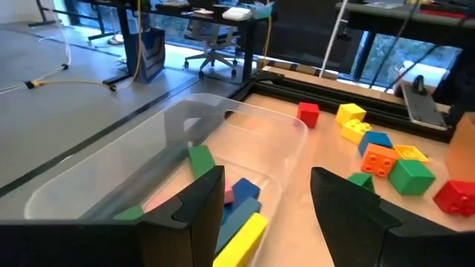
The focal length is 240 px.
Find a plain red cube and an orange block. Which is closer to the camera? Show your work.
Plain red cube: pixel (309, 110), depth ~ 38.1 cm
Orange block: pixel (380, 158), depth ~ 29.7 cm
Compare the depths: 29.7 < 38.1
Answer: orange block
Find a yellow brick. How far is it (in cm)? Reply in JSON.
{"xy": [355, 128], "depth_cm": 36.5}
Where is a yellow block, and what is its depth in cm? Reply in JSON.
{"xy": [234, 255], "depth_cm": 17.6}
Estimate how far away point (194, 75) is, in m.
2.88
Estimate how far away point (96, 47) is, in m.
3.46
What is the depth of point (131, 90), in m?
2.44
